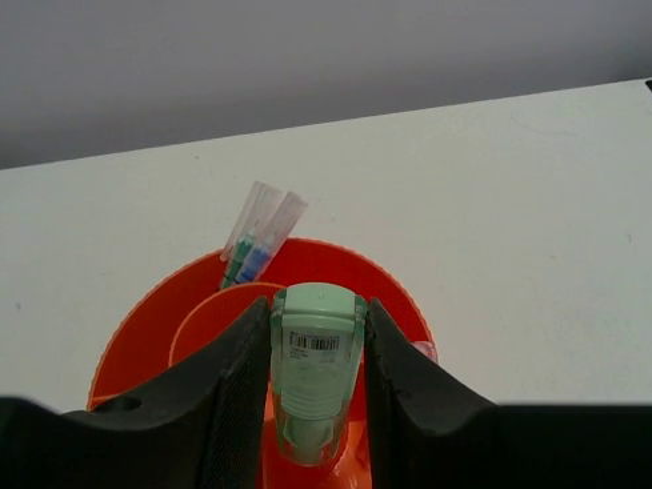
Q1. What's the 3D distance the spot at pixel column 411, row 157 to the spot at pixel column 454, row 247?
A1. 0.098 m

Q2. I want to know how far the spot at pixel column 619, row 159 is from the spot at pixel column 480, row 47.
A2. 0.158 m

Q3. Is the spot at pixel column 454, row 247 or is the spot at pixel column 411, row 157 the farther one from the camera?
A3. the spot at pixel column 411, row 157

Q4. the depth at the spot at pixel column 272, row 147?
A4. 0.457 m

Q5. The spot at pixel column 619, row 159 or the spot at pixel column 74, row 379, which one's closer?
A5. the spot at pixel column 74, row 379

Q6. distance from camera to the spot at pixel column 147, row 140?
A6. 0.508 m

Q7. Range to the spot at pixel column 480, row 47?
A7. 0.469 m

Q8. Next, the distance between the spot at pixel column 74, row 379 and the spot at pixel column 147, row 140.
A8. 0.254 m

